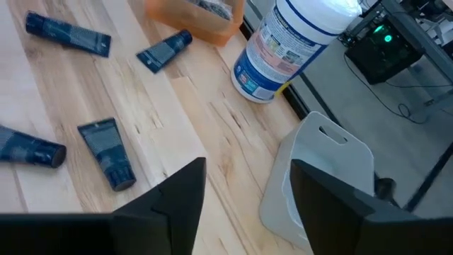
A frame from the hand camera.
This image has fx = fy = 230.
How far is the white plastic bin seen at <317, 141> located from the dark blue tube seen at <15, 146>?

434 mm

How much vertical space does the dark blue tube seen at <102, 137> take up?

27 mm

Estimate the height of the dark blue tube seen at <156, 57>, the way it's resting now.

27 mm

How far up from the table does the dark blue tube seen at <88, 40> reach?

29 mm

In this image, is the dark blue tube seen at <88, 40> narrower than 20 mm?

no

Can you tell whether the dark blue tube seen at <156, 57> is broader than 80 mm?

no

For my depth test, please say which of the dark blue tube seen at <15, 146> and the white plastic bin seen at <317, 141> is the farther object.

the white plastic bin

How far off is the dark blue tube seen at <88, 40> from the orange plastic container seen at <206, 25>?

204 mm

